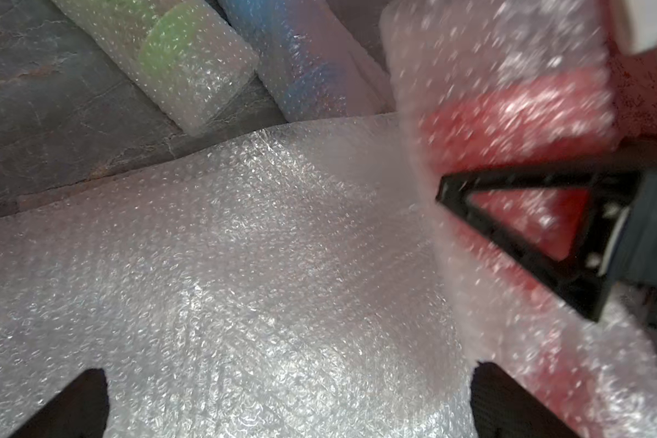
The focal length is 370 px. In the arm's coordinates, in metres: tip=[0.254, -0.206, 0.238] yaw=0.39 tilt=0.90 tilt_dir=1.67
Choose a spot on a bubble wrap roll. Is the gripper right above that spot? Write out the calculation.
Bubble wrap roll: pixel (498, 18)
Going straight down, the gripper lands at: (196, 350)
Error right in the image ≈ 0.104 m
Error up in the image ≈ 0.141 m
Image right, in the arm's axes = (cos(yaw), sin(yaw)) = (cos(0.39), sin(0.39)) = (0.925, 0.380)
Image up, in the arm's axes = (-sin(yaw), cos(yaw)) = (-0.380, 0.925)
Move = error right × image right + error up × image up = 0.104 × (0.925, 0.380) + 0.141 × (-0.380, 0.925) = (0.043, 0.170) m
Target = tip + move = (0.254, -0.206) + (0.043, 0.170) = (0.297, -0.036) m
Distance to move = √(0.043² + 0.170²) = 0.175 m
Lined up (within 0.02 m)? 0.175 ≥ 0.02, so no
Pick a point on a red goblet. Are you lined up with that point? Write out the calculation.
Red goblet: pixel (520, 115)
Going straight down, the gripper lands at: (196, 350)
Error right in the image ≈ 0.119 m
Error up in the image ≈ 0.100 m
Image right, in the arm's axes = (cos(yaw), sin(yaw)) = (cos(0.39), sin(0.39)) = (0.925, 0.380)
Image up, in the arm's axes = (-sin(yaw), cos(yaw)) = (-0.380, 0.925)
Move = error right × image right + error up × image up = 0.119 × (0.925, 0.380) + 0.100 × (-0.380, 0.925) = (0.072, 0.138) m
Target = tip + move = (0.254, -0.206) + (0.072, 0.138) = (0.326, -0.068) m
Distance to move = √(0.072² + 0.138²) = 0.156 m
Lined up (within 0.02 m)? 0.156 ≥ 0.02, so no
